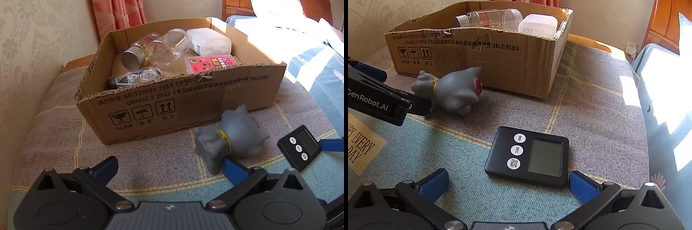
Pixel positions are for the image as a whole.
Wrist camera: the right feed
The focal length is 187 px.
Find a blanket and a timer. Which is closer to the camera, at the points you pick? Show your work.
Blanket: pixel (591, 119), depth ≈ 20.3 cm
Timer: pixel (528, 155), depth ≈ 15.9 cm
Depths: 15.9 < 20.3
Closer to the camera: timer
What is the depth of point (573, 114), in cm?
20.7
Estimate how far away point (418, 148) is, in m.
0.17
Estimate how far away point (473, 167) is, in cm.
16.1
